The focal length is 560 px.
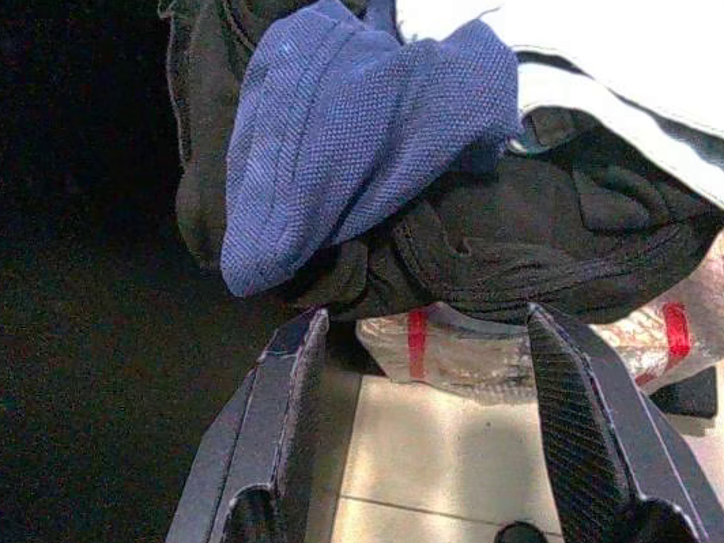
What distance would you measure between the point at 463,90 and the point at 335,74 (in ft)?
0.106

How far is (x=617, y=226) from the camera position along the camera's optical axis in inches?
6.24

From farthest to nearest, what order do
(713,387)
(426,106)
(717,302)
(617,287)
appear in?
(713,387)
(717,302)
(617,287)
(426,106)

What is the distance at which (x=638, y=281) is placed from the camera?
0.167 meters

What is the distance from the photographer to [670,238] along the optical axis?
0.521 ft

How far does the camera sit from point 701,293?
45.8 cm

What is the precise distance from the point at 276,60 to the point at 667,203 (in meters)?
0.114

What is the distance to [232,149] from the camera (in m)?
0.159

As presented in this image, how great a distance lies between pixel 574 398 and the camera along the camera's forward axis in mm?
86

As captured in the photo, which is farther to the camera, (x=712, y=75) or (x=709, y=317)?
(x=709, y=317)

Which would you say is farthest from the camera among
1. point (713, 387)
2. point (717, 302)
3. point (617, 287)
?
point (713, 387)

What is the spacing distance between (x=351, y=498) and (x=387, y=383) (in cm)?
14.9

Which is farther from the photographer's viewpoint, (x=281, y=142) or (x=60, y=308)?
(x=60, y=308)

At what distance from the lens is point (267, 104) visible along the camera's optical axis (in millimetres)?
144

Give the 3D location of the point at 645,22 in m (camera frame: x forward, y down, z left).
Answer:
(0.149, -0.068, -0.077)

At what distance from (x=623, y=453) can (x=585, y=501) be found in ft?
0.044

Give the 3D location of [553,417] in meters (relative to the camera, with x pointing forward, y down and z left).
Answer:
(0.097, 0.025, -0.033)

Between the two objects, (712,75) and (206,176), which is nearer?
(712,75)

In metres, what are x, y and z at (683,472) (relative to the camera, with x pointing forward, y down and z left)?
(0.069, 0.025, -0.040)

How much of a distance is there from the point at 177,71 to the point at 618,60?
14.2 cm

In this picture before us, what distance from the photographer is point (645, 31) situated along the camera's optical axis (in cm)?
14.7

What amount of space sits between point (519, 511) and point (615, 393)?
663 mm

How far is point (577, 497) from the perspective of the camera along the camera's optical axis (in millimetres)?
83
